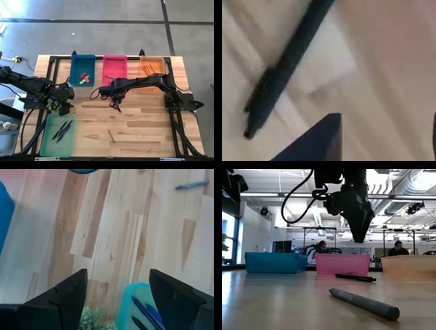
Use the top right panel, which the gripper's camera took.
In this photo, of the black pen @ (312, 14) and the spot at (362, 114), the more distant one is the spot at (362, 114).
The spot at (419, 96) sits 8 inches from the camera.
The range from the camera to the spot at (243, 95) is 8 inches.
The depth of the spot at (374, 151) is 9 inches.
